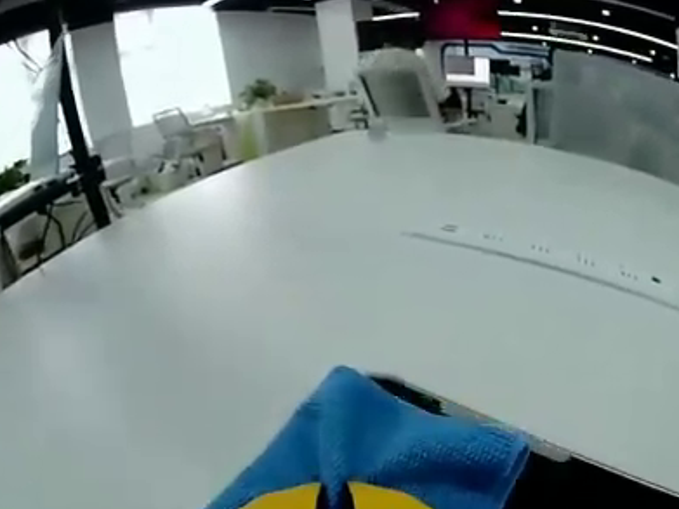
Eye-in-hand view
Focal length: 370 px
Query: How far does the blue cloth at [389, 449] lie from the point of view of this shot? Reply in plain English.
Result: The camera depth at the blue cloth at [389, 449] is 110 mm.
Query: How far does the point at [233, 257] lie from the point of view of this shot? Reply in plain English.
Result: The camera depth at the point at [233, 257] is 321 mm.
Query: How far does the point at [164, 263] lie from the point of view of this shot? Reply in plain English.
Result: The camera depth at the point at [164, 263] is 333 mm.
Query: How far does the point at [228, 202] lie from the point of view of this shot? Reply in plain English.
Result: The camera depth at the point at [228, 202] is 487 mm.
